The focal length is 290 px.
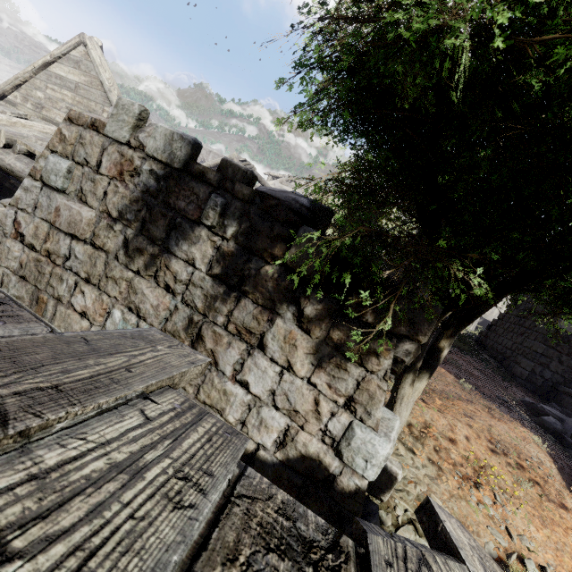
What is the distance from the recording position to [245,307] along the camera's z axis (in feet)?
9.45

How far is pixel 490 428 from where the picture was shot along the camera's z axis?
5668 mm

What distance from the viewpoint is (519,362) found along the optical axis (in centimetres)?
1277

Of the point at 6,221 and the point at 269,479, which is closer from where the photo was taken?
the point at 269,479

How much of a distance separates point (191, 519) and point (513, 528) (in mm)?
5345

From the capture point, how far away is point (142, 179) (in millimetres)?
3188

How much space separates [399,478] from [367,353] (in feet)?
4.84

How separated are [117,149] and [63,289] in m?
1.82

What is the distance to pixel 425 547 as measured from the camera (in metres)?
1.21

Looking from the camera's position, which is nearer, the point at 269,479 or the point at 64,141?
the point at 269,479

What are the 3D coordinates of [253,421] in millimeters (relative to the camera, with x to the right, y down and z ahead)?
(-329, 1368, 2889)

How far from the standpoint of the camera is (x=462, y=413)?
19.4 ft

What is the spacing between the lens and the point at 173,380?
1472mm

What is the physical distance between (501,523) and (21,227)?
295 inches

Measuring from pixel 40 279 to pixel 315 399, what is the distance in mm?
3705

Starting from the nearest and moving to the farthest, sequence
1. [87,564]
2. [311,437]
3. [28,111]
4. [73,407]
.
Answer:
[87,564] → [73,407] → [311,437] → [28,111]

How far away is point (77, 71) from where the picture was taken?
9.27 metres

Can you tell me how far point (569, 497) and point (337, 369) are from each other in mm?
5414

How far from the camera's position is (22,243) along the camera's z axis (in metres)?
3.70

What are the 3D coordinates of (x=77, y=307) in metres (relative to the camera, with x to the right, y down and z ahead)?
(-2.53, 0.27, 3.47)

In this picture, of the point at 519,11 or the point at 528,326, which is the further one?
the point at 528,326

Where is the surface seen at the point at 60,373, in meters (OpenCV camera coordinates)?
(-0.81, 0.31, 1.03)

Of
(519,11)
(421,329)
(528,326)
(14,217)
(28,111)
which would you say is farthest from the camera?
(528,326)
